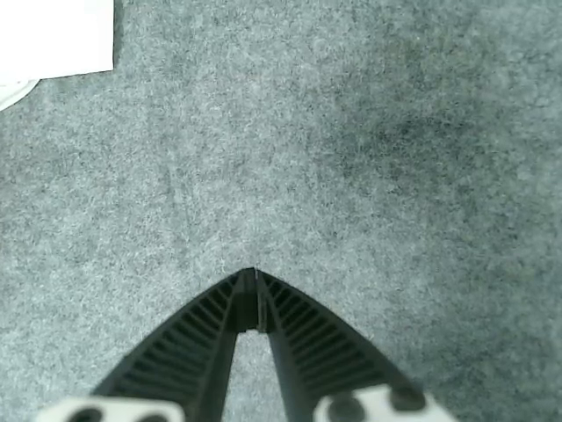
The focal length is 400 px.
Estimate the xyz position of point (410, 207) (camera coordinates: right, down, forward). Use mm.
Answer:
(70, -2, 213)

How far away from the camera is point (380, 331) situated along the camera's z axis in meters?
0.218

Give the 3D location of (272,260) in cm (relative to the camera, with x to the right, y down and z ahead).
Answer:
(-0.4, 2.8, 22.3)

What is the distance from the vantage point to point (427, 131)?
0.210 m

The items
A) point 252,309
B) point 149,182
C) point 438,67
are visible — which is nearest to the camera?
point 252,309

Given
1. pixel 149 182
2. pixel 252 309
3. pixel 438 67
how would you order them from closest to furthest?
pixel 252 309, pixel 438 67, pixel 149 182

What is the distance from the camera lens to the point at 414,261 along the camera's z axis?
21.4 cm

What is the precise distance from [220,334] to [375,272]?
0.447 feet

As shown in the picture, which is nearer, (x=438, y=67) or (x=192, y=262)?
(x=438, y=67)

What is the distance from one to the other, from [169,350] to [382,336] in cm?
15.5

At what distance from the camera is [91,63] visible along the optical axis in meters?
0.222

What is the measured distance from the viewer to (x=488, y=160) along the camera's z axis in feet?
0.679

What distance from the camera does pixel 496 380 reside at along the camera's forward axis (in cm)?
21.1

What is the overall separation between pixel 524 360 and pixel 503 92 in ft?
0.459

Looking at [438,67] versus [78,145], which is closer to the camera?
[438,67]

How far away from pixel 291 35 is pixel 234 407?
211 mm

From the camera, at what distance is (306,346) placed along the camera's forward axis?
0.092 meters

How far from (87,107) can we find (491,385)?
27.2 cm

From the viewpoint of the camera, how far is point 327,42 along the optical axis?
212 millimetres

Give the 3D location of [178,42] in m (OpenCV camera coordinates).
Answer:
(-0.056, -0.094, 0.221)

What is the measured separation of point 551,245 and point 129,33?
0.836ft

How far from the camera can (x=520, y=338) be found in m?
0.209
